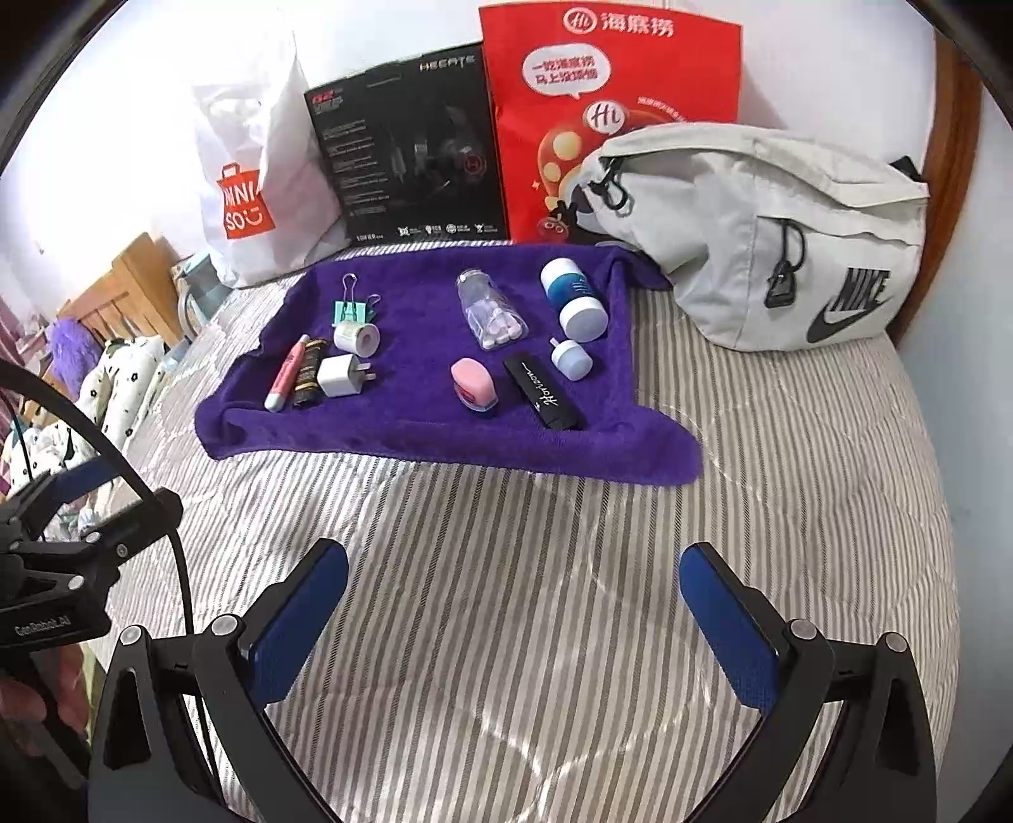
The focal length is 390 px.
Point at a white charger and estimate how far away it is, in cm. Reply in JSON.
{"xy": [342, 375], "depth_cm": 28.0}
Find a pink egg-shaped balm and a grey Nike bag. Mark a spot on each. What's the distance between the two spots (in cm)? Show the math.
Pink egg-shaped balm: pixel (473, 381), depth ≈ 24.9 cm
Grey Nike bag: pixel (786, 241), depth ≈ 19.8 cm
Offset in the image plane ≈ 23.7 cm
Depth offset = 24.9 - 19.8 = 5.1 cm
Straight-line distance = √(offset in the image plane² + depth offset²) = √(23.7² + 5.1²) = 24.2 cm
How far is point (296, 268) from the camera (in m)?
0.431
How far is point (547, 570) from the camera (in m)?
0.215
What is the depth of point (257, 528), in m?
0.246
